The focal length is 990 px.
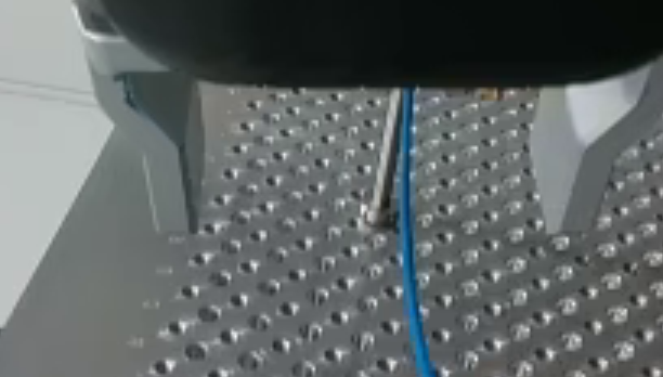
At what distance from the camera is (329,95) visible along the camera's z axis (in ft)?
1.689

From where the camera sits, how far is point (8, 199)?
4.786 feet

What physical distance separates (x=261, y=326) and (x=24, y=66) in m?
1.349

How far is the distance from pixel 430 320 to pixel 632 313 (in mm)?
85

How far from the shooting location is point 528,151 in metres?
0.497

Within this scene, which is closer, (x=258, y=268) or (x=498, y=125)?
(x=258, y=268)

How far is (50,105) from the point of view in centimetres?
164.9

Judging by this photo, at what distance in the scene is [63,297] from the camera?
37.9 centimetres

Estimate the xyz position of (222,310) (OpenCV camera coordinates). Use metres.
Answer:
(-0.042, 0.047, 0.384)

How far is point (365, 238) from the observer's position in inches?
16.89

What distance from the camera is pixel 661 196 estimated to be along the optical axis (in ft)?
1.579

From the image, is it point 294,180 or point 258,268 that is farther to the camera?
point 294,180

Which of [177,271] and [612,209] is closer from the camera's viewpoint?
[177,271]

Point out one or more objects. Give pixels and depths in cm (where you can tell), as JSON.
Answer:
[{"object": "blue cable", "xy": [420, 336]}, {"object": "thin post", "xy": [388, 164], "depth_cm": 42.4}]

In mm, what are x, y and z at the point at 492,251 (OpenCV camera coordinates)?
(70, 27, 432)

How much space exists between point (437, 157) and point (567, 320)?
112 mm

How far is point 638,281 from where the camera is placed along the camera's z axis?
0.427 m

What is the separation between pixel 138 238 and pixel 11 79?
132.3 cm
